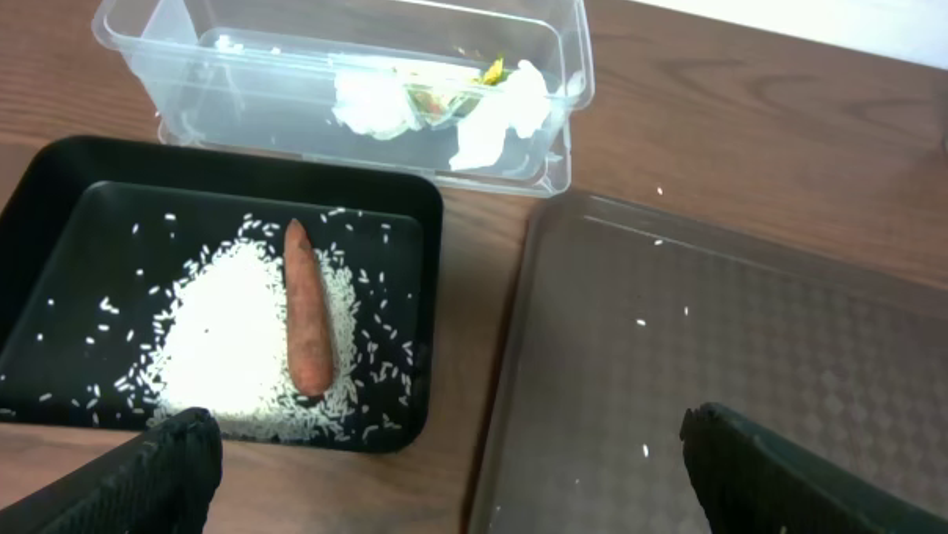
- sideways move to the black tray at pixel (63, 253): left: 10 in
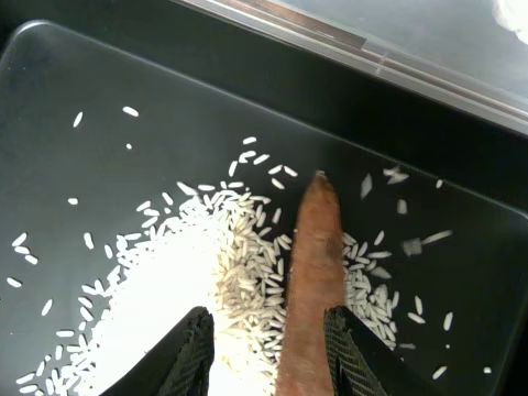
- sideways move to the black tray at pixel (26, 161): left: 4 in
